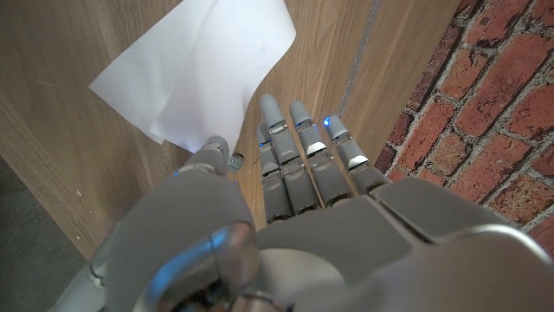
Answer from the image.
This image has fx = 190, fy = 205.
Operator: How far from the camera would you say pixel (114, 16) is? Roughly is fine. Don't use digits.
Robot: seventeen centimetres
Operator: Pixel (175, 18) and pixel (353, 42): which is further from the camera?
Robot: pixel (353, 42)
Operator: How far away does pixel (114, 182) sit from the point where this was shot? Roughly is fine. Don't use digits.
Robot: twenty-five centimetres
